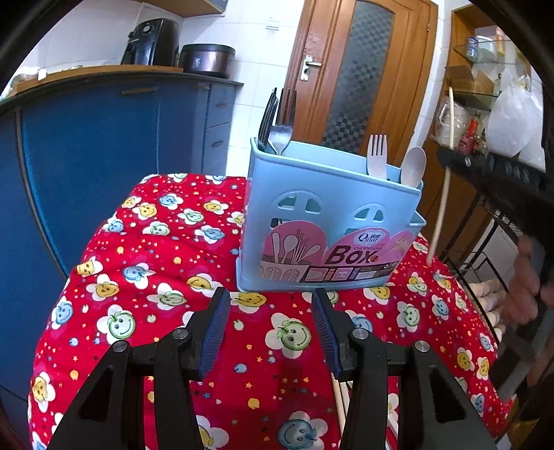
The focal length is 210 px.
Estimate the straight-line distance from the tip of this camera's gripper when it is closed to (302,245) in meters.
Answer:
0.055

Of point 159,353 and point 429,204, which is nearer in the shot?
point 159,353

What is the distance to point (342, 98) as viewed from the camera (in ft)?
3.453

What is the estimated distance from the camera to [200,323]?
0.082 metres

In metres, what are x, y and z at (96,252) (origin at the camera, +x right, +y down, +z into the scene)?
(-0.218, 0.019, 0.197)

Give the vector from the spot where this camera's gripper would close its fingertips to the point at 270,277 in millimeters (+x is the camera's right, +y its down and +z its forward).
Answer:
(-2, 3, 65)

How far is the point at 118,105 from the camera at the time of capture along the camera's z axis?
357 millimetres

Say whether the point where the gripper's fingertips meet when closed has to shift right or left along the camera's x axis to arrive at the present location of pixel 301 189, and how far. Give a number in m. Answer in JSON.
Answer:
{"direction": "right", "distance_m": 0.019}

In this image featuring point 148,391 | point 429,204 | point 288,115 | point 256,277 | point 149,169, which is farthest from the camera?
point 429,204

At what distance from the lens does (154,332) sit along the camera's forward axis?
14.1 centimetres

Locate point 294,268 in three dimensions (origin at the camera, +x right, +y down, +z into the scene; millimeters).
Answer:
(19, 28, 188)

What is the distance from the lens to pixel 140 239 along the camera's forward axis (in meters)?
0.225

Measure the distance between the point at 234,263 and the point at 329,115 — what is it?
1252 millimetres

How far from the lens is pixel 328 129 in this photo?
1.195 m

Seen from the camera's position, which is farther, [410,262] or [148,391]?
[410,262]

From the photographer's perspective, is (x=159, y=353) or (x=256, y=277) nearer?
(x=159, y=353)

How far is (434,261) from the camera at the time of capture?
0.317 metres

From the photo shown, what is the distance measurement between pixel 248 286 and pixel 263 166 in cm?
12.0

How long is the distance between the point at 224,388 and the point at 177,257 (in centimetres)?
15.3

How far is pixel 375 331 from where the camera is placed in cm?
18.7

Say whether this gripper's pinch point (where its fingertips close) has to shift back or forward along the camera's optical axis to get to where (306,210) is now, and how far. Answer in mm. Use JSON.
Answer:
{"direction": "forward", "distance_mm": 23}

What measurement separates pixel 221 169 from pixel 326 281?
131.4 centimetres

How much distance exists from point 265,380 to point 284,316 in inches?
2.33

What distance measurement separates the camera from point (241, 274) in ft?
0.670

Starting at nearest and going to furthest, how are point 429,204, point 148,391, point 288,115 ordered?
point 148,391, point 288,115, point 429,204

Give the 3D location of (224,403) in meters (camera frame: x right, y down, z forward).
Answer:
(-0.035, 0.120, 0.118)

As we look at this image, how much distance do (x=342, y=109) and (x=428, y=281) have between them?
1.208 metres
